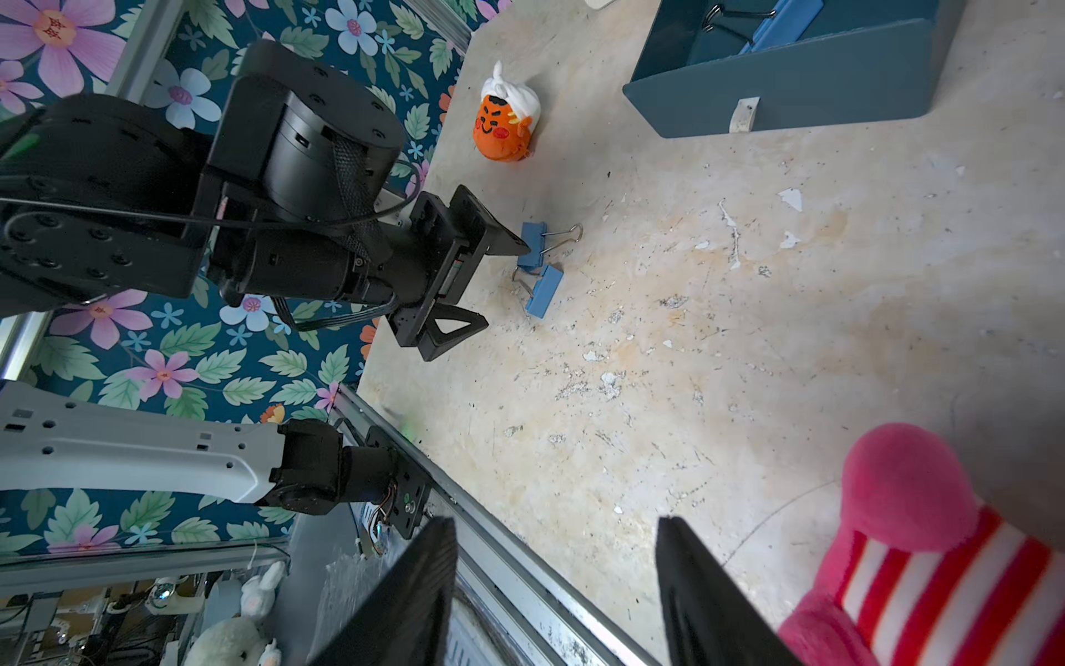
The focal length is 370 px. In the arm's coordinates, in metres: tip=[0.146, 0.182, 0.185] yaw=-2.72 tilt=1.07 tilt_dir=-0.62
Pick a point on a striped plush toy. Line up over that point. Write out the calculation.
Striped plush toy: at (937, 588)
Going straight down, the gripper lands at: (762, 513)
Error right in the picture ≈ 0.068 m
Error up in the picture ≈ -0.017 m
Picture right, in the arm's axes = (cos(yaw), sin(yaw)) = (cos(-2.72), sin(-2.72)) = (-0.912, -0.409)
Picture up, in the arm's axes = (-sin(yaw), cos(yaw)) = (0.409, -0.912)
Move = error right · picture right + error up · picture up = 0.068 · (-0.912, -0.409) + (-0.017) · (0.409, -0.912) = (-0.069, -0.012) m
New position = tip + move = (0.146, 0.182) + (-0.069, -0.012) = (0.077, 0.170) m
Length of the move = √((-0.069)² + (-0.012)²) = 0.070 m
Lined up already (within 0.02 m)? 0.070 ≥ 0.02, so no
